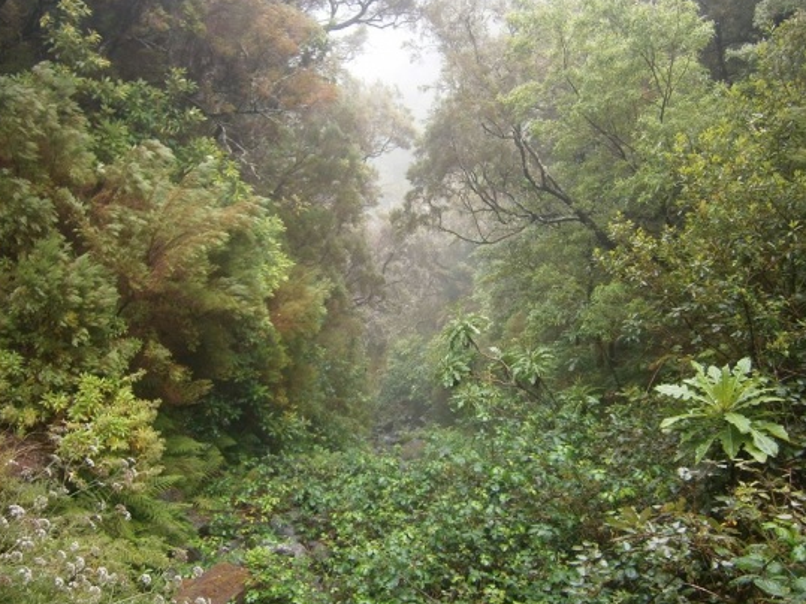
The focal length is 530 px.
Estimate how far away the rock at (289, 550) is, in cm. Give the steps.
Endpoints: (273, 547), (306, 551)
Physical size: about 31.6 cm
Apparent size = sqrt((306 - 273)^2 + (551 - 547)^2) = 33 px
Depth = focal length * physical size / apparent size = 530 * 31.6 / 33 = 507.5 cm
